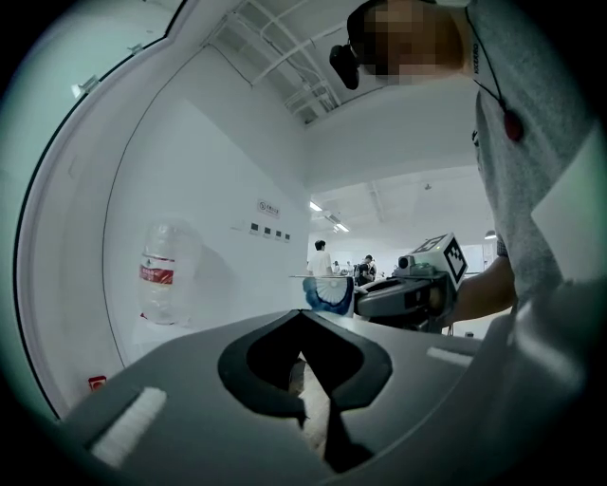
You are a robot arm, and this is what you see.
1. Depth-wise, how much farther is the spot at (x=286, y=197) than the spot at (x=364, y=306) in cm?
~127.0 centimetres.
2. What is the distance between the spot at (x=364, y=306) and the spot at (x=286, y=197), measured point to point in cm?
~139.2 centimetres.
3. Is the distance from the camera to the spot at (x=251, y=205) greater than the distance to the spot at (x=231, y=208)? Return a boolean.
True
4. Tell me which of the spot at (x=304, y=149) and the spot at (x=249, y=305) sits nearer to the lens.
The spot at (x=249, y=305).
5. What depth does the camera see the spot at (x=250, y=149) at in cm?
~106.4 centimetres.
